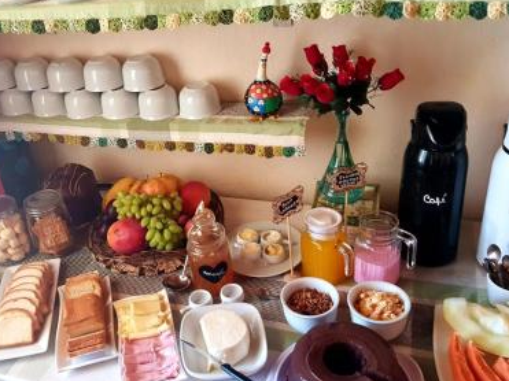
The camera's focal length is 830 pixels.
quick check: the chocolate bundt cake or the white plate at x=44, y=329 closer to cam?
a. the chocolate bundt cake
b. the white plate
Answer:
a
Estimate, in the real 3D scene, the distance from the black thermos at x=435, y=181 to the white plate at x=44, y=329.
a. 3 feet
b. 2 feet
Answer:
a
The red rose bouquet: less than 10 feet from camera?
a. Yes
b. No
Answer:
a
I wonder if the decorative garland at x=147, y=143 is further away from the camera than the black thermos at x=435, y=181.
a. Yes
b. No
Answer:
a
